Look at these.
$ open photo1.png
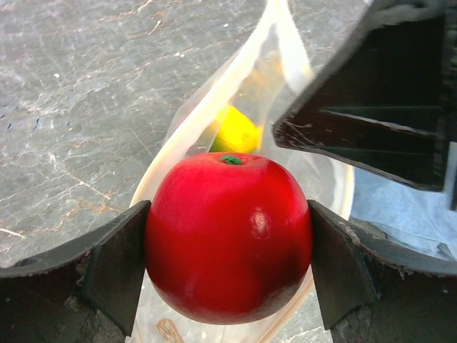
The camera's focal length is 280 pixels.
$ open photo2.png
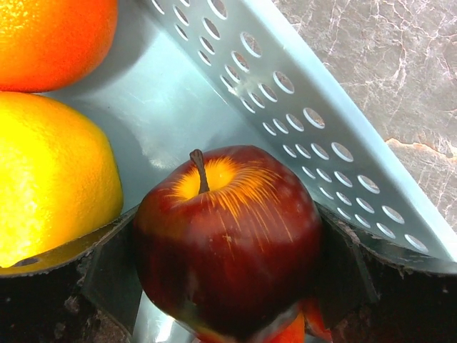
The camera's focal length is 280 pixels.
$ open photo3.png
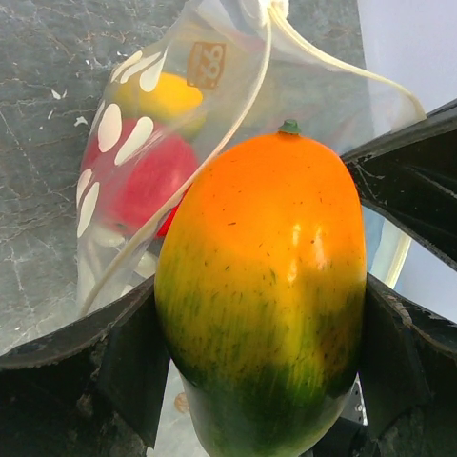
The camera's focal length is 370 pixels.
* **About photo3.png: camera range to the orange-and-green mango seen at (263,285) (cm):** 8.8
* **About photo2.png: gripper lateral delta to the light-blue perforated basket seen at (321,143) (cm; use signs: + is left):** -3.6
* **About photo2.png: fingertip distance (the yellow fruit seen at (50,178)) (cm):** 8.4
